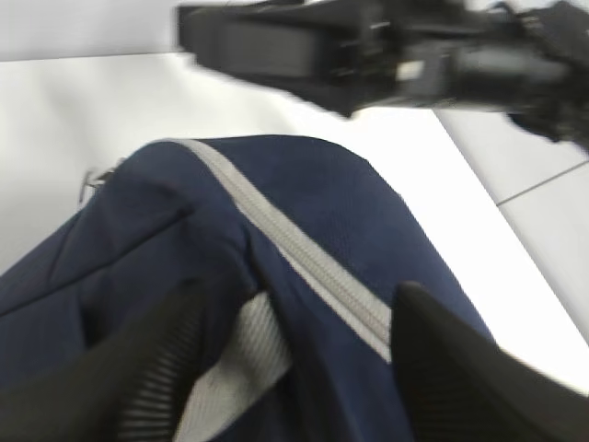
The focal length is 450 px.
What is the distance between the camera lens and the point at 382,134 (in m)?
0.632

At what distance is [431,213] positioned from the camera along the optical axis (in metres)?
0.608

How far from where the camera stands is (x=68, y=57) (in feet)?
1.331

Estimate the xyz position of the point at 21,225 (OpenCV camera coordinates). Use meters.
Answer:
(-0.182, 0.013, 0.305)

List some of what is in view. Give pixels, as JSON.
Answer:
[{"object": "zipper", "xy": [314, 276]}, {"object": "grey strap", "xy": [236, 367]}]

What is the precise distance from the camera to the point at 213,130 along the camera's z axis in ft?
1.478

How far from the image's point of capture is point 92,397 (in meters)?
0.064

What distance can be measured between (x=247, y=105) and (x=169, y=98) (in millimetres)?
91

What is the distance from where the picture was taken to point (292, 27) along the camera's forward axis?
0.539ft

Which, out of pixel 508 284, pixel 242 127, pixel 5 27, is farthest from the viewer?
pixel 508 284

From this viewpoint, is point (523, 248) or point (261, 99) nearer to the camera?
point (261, 99)

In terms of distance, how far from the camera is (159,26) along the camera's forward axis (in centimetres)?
43.7

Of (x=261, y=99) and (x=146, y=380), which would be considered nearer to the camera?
(x=146, y=380)

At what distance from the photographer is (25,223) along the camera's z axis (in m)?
0.307

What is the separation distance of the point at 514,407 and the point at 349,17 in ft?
0.453

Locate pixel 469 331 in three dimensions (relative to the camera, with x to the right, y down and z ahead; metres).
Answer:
(0.035, 0.025, 0.092)

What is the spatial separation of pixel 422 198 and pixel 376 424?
0.520 meters

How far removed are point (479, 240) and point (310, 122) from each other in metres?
0.303
